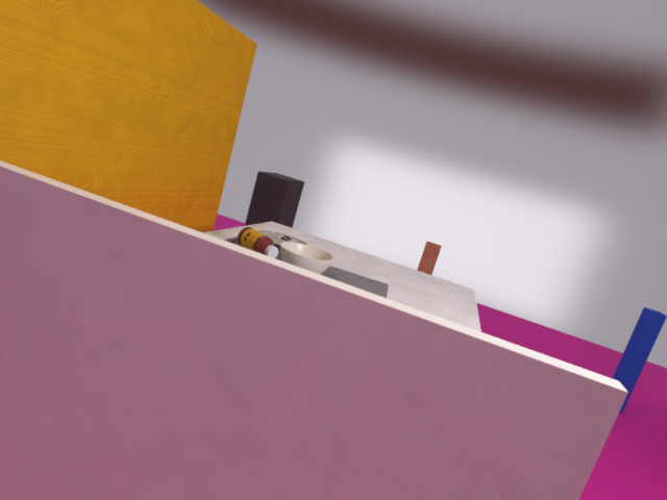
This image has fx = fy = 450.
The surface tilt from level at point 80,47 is 90°.
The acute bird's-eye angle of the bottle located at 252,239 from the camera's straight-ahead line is 47°.
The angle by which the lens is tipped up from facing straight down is 79°.
